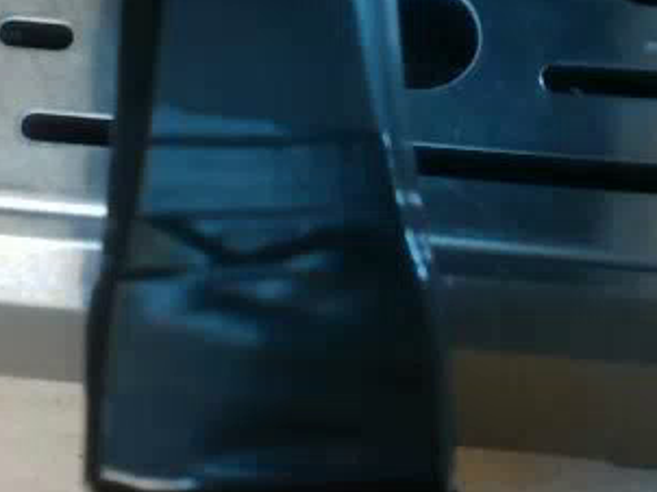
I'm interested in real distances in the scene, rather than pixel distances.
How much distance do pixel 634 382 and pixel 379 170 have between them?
126mm

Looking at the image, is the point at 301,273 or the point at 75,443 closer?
the point at 301,273

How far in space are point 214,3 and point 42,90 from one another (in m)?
0.118

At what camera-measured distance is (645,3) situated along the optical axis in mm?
223

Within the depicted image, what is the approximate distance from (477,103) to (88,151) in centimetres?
6.2

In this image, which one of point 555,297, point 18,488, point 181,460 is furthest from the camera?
point 18,488

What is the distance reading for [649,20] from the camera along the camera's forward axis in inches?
8.64

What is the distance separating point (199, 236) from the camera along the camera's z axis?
0.306ft

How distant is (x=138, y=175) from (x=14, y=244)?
0.380 feet

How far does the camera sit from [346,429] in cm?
9.0

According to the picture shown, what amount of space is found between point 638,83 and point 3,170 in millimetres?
101

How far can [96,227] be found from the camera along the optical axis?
20.6 centimetres

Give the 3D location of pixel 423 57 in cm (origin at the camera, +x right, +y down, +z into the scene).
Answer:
(1.5, -3.1, 21.9)

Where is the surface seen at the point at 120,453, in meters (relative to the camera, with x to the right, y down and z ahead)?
(-0.014, 0.014, 0.088)

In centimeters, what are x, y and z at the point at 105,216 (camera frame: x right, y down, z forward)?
(-3.5, -0.5, 20.6)

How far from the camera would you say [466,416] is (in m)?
0.230

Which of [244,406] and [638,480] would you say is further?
[638,480]

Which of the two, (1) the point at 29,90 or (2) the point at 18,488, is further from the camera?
(2) the point at 18,488

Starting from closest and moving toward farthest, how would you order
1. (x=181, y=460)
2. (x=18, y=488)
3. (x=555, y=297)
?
(x=181, y=460)
(x=555, y=297)
(x=18, y=488)

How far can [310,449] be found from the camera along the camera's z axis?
8.9 centimetres

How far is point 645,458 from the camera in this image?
0.237m

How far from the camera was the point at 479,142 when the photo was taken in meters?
0.212
